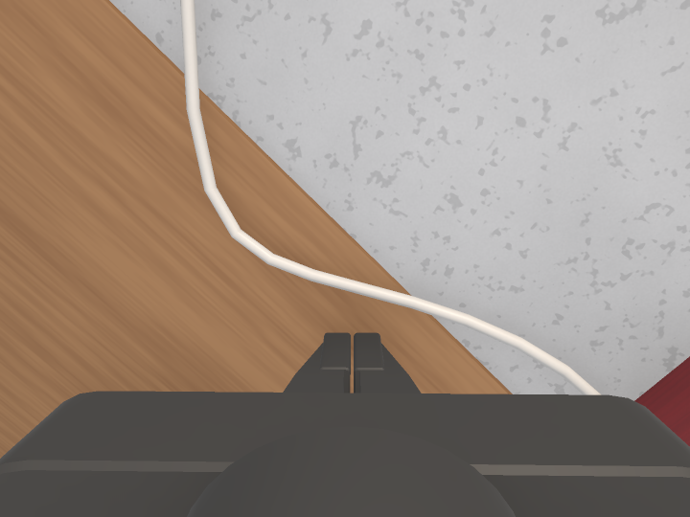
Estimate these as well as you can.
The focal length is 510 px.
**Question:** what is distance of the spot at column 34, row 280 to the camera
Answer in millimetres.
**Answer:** ~186 mm

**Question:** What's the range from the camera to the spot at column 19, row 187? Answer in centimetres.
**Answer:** ~17.3 cm

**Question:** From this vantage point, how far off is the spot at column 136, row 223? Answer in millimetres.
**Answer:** ~170 mm

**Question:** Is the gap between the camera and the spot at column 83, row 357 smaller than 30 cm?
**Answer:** yes

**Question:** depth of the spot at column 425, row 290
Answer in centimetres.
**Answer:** ~16.4 cm

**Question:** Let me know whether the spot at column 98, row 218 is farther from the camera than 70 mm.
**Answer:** yes

